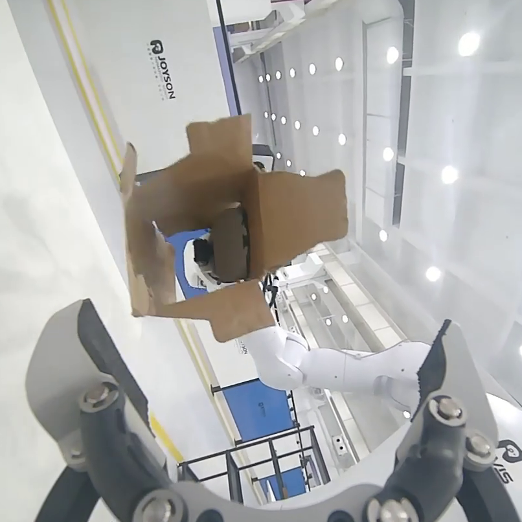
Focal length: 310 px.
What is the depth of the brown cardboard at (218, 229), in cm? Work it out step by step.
Actual size ≈ 12.9 cm
Edges: (126, 237), (346, 219)
Apparent size = √((346 − 126)² + (237 − 219)²) = 221 px
Distance = focal length × actual size ÷ apparent size = 310 × 12.9 ÷ 221 = 18.1 cm
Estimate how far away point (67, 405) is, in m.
0.078
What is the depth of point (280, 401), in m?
4.112
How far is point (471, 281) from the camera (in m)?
4.388
